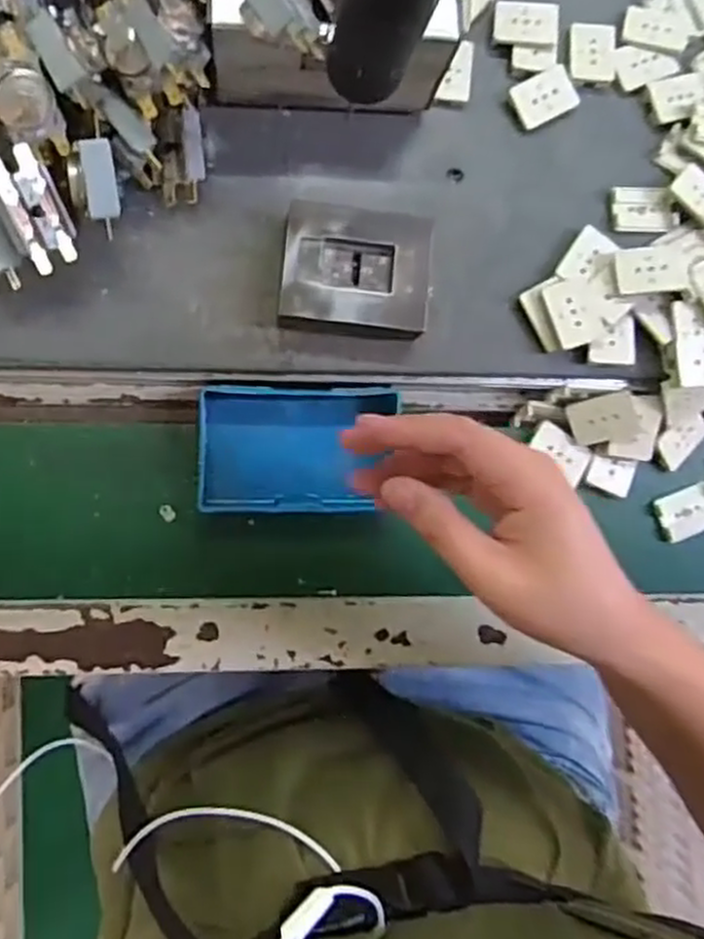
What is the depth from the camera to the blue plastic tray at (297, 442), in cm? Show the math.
Edge pixels: (198, 409), (398, 409)
Physical size across the line of sight ≈ 11.7 cm
Apparent size = 398 − 198 = 200 px
Focal length ≈ 760 px
Distance from the camera = focal length × physical size / apparent size = 760 × 11.7 / 200 = 44.5 cm
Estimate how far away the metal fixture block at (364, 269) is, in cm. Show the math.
Edge pixels: (282, 261), (430, 279)
Physical size across the line of sight ≈ 8.3 cm
Apparent size = √((430 − 282)² + (279 − 261)²) = 149 px
Distance from the camera = focal length × physical size / apparent size = 760 × 8.3 / 149 = 42.3 cm
